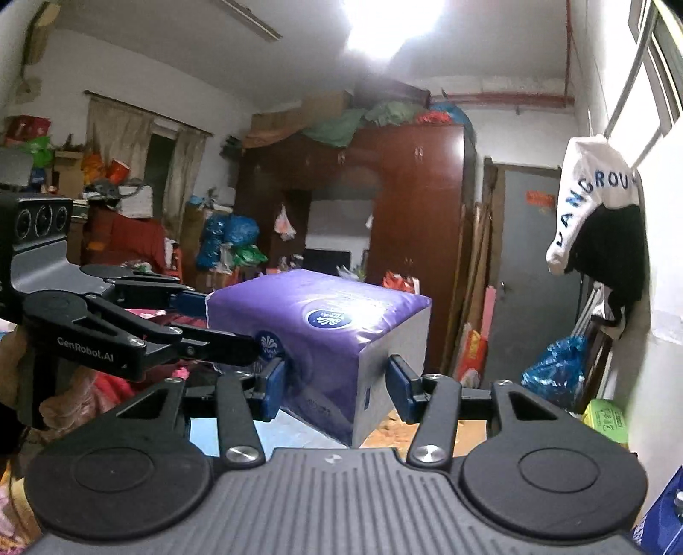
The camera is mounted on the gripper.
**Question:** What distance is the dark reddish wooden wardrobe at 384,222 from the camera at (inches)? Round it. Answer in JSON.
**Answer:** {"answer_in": 104}

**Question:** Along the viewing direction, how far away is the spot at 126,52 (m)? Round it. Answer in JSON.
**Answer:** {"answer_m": 2.39}

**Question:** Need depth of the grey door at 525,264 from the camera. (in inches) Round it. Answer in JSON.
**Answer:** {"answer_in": 90}

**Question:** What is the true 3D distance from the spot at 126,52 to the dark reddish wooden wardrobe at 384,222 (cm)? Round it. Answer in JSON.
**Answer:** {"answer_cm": 370}

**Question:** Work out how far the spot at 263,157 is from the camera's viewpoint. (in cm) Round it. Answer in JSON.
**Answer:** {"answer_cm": 341}

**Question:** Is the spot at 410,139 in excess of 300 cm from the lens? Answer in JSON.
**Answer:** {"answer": false}

